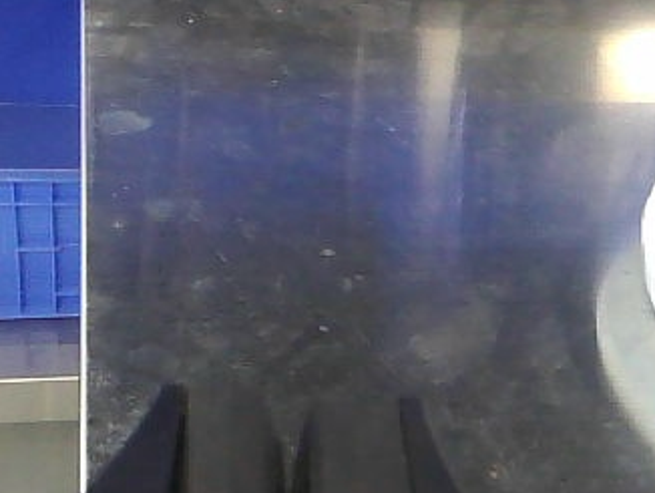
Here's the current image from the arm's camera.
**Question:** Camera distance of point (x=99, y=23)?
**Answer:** Approx. 46.8 centimetres

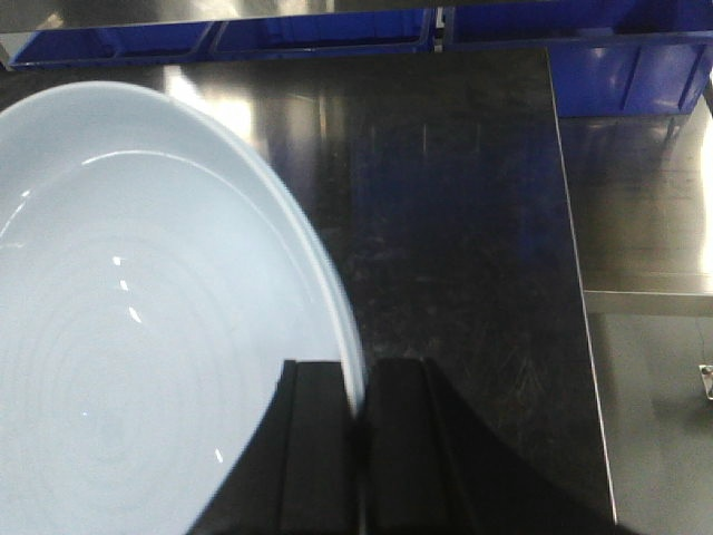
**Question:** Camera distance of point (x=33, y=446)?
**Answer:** Approx. 18.0 centimetres

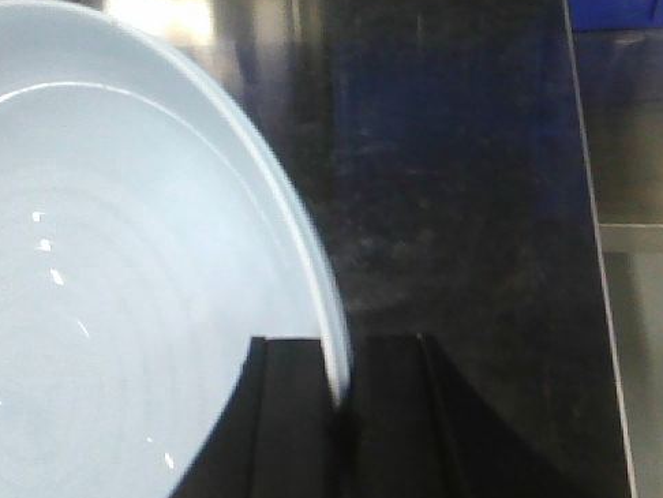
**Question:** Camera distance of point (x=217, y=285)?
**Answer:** Approx. 16.6 centimetres

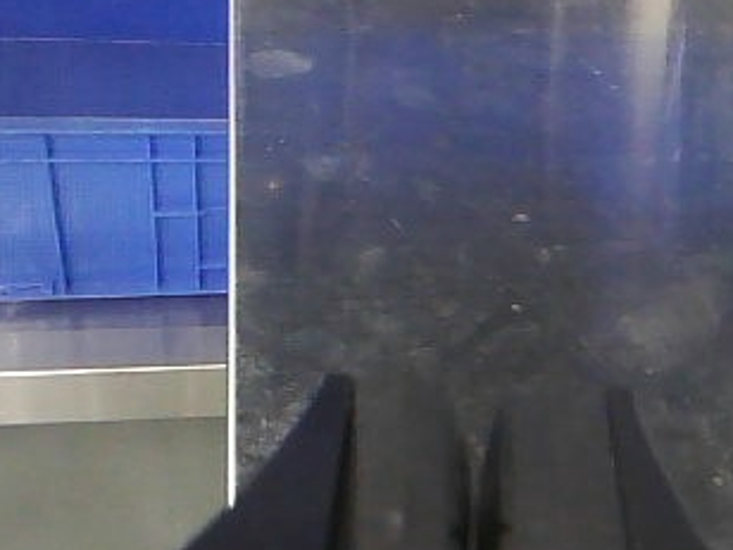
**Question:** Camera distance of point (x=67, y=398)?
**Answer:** Approx. 79.7 centimetres

